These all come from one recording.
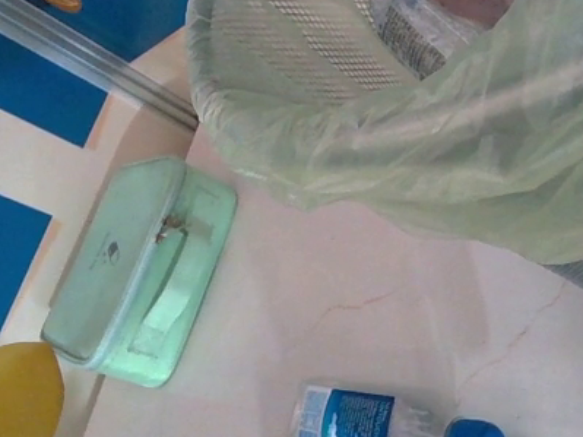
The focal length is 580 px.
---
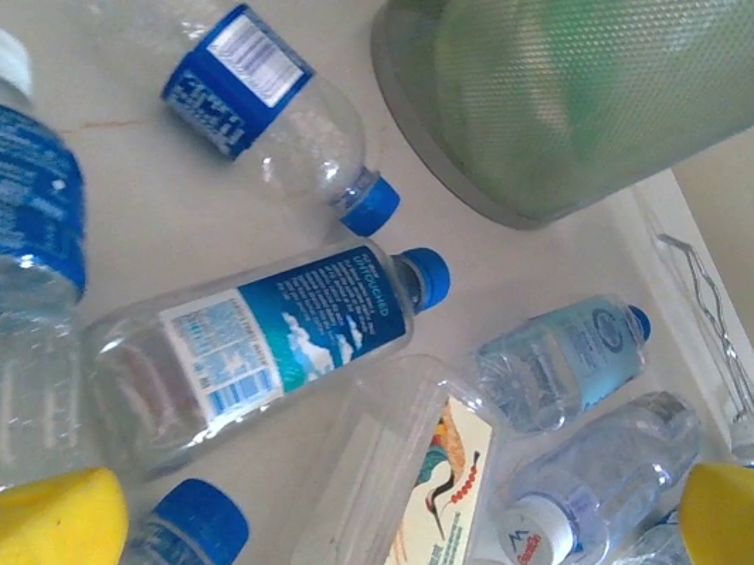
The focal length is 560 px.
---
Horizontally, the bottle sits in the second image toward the right.
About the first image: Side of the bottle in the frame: right.
